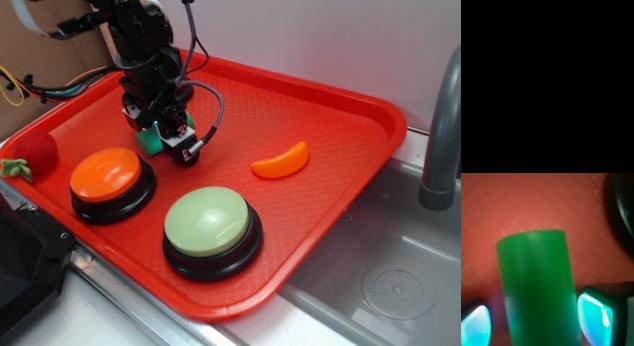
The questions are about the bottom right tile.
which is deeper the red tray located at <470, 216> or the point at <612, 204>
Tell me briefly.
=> Probably the point at <612, 204>.
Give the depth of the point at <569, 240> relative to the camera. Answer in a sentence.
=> That's 9.7 centimetres.
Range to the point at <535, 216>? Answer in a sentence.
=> I'd estimate 9.2 centimetres.
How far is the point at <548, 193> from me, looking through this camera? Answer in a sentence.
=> It's roughly 9.4 centimetres from the lens.
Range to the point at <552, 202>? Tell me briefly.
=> 9.5 centimetres from the camera.
